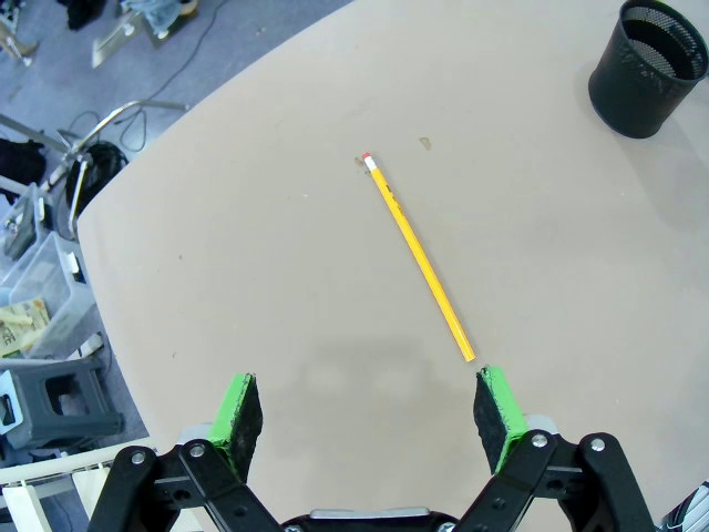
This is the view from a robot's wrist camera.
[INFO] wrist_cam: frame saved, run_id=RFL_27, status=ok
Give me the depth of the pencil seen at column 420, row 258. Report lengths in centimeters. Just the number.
30.4

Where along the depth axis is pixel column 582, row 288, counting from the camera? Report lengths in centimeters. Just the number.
27.7

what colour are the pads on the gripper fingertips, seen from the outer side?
bright green

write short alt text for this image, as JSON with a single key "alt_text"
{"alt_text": "Robot gripper above a beige table with a yellow pencil and a black mesh cup"}

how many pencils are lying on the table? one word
One

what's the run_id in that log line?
The run_id is RFL_27.

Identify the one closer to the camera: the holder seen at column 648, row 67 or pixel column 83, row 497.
holder seen at column 648, row 67

